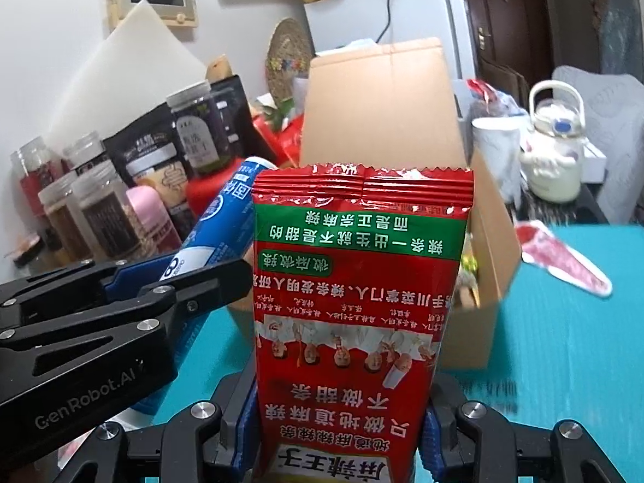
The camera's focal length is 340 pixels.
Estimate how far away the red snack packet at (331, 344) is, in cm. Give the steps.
Real size ≈ 4.7 cm
Opposite edges: (254, 332), (436, 361)
Size in the image = √((436 − 254)² + (361 − 332)²) = 184 px
Distance from the camera = focal length × real size / size in the image = 340 × 4.7 / 184 = 8.7 cm
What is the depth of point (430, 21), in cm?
80.6
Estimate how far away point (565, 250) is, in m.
0.341
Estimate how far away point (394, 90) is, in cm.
44.8
